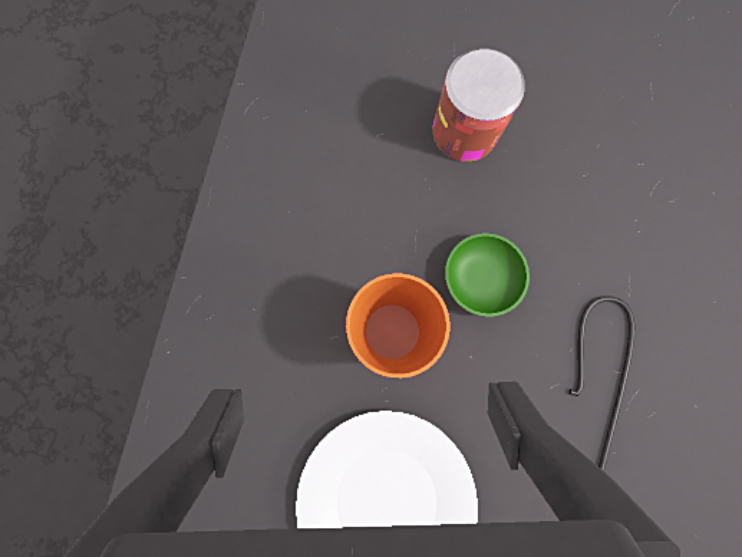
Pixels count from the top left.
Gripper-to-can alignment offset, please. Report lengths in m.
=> 0.107 metres to the right and 0.097 metres up.
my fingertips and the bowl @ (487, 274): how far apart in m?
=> 0.399 metres.
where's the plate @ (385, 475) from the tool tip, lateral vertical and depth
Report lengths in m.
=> 0.022 metres to the right, 0.254 metres down and 0.278 metres forward.
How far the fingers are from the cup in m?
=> 0.369 metres.
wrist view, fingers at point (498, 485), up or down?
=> Down.
